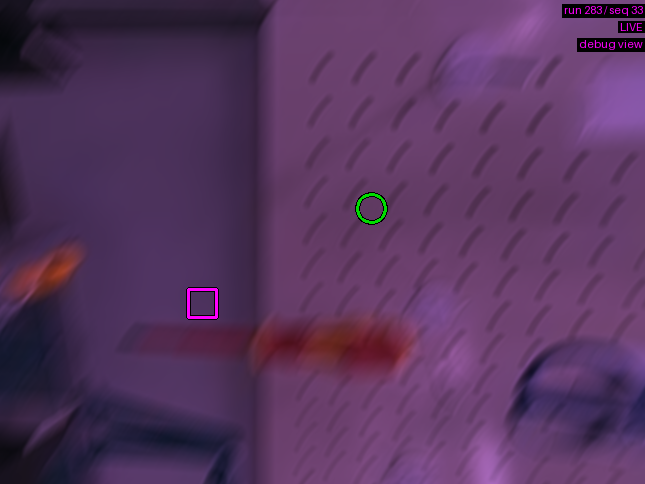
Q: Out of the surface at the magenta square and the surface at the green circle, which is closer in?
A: The surface at the green circle
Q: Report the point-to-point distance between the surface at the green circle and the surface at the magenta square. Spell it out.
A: One hundred ninety-five millimetres
